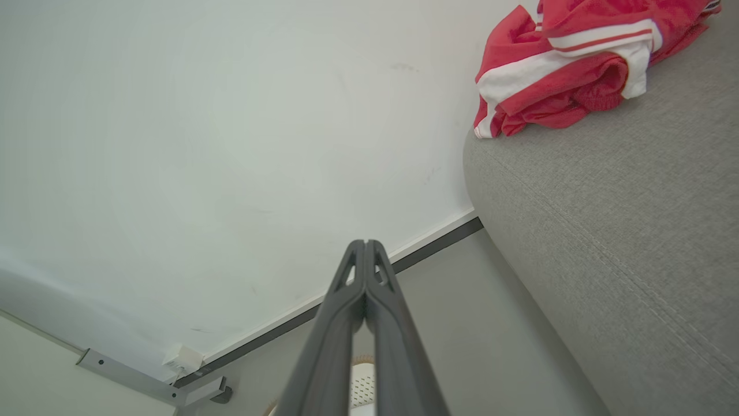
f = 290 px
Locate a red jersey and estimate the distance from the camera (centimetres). (553,74), 23.6 cm
